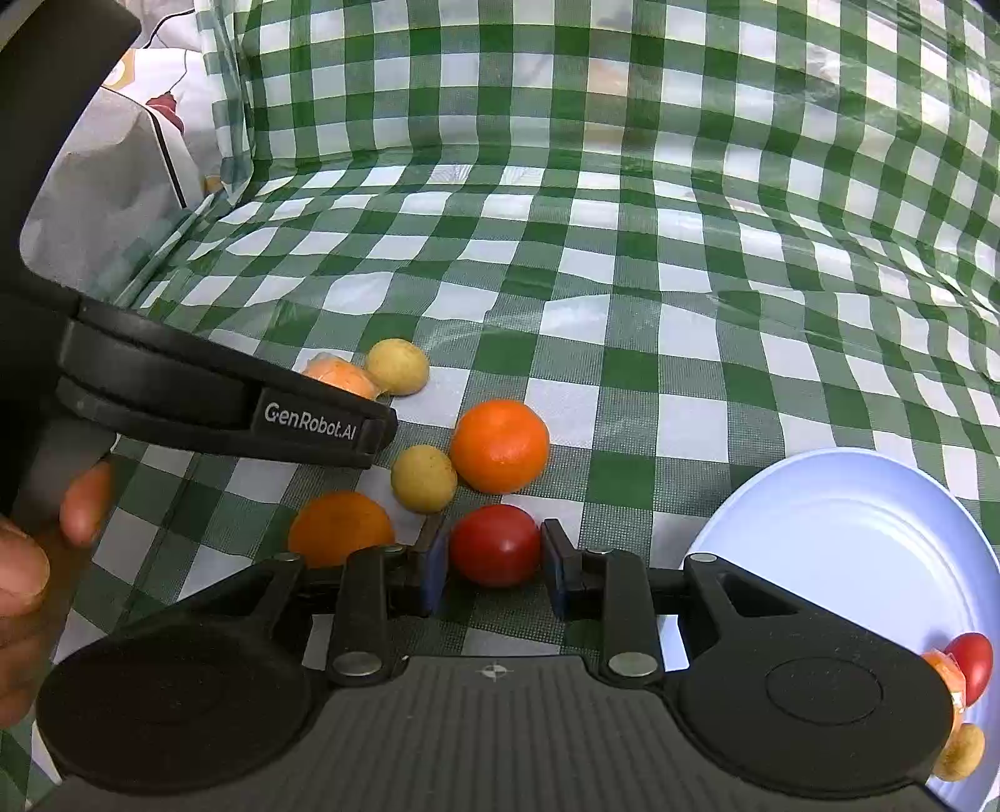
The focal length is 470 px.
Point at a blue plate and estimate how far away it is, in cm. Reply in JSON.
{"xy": [843, 531], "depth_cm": 15.4}
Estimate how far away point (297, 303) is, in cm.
24.7
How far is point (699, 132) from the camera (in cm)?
30.3
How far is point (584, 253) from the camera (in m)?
0.275
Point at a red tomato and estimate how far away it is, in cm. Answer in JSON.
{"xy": [496, 545], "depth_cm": 12.9}
